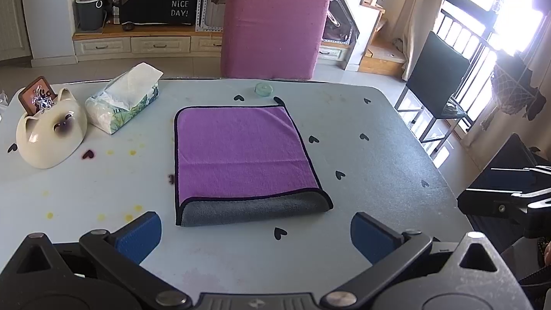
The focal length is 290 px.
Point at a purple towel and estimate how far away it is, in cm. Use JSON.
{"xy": [243, 152], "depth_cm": 62.0}
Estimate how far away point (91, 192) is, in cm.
47.7
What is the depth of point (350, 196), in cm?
59.0
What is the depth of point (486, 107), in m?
1.825
